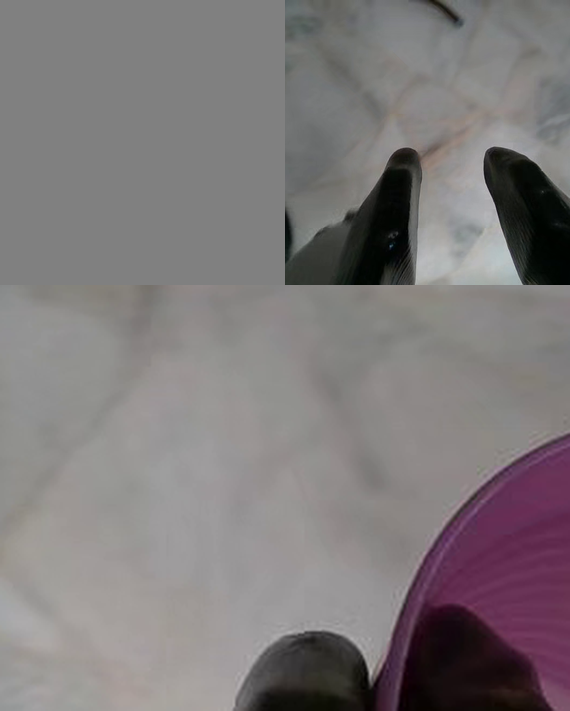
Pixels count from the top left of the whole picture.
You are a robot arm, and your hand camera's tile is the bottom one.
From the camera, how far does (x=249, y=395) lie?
0.816 m

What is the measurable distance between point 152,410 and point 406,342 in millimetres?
240

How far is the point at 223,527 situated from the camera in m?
0.790

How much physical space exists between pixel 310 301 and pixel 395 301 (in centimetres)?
7.8

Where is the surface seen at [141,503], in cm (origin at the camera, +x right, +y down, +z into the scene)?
(-13.0, 0.7, 81.1)

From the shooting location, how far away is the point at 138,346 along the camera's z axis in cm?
84.4

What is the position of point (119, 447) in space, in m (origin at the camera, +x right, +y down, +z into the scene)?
(-0.151, -0.044, 0.827)

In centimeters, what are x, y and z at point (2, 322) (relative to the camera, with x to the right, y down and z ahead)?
(-26.8, -16.5, 87.3)

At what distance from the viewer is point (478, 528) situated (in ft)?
0.338

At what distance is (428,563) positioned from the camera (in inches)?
3.65

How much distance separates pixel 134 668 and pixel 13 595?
13.9 centimetres

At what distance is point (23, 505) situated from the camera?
832 millimetres

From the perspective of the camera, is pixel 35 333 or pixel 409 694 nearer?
pixel 409 694

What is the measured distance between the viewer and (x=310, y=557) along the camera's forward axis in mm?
765

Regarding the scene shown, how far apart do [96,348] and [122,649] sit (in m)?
0.286

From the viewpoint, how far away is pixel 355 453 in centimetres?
78.4

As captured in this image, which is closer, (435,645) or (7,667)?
(435,645)

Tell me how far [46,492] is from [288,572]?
243 mm

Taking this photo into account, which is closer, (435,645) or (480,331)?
(435,645)

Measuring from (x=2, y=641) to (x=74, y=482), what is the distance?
161mm

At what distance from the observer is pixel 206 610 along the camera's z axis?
77.0 cm
